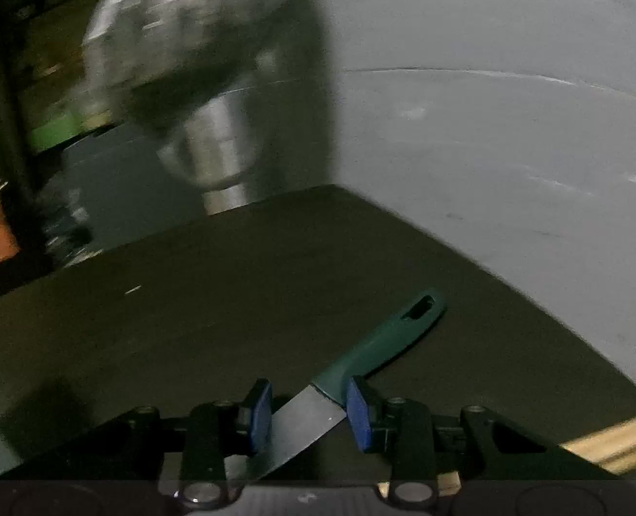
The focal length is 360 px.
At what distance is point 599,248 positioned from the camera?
154mm

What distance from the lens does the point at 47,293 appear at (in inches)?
11.99

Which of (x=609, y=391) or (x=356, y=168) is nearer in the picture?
(x=609, y=391)

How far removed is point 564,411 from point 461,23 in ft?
0.778

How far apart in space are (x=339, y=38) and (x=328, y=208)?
18.9 centimetres

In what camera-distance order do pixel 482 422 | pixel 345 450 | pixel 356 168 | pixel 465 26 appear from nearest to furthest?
pixel 482 422
pixel 345 450
pixel 465 26
pixel 356 168

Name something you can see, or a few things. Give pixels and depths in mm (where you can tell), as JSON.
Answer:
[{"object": "knife", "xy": [343, 391]}, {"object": "wall", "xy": [522, 159], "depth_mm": 191}, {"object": "chopsticks", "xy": [624, 440]}, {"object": "dark desk", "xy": [217, 304], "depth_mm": 242}]

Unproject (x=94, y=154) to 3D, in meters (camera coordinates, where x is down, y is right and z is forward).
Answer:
(-0.299, -0.598, 0.813)

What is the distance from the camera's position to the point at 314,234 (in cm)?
31.8

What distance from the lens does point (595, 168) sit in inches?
5.63

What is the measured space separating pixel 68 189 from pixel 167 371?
1.609m

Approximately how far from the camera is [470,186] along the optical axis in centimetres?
24.5

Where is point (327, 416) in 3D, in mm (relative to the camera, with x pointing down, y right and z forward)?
(65, 4, 137)

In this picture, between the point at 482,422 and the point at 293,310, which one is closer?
the point at 482,422

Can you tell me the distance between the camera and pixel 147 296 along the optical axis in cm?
26.6

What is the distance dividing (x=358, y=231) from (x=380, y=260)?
2.11 inches

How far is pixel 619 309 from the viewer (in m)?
0.147

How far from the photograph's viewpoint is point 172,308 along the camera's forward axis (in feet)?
0.802
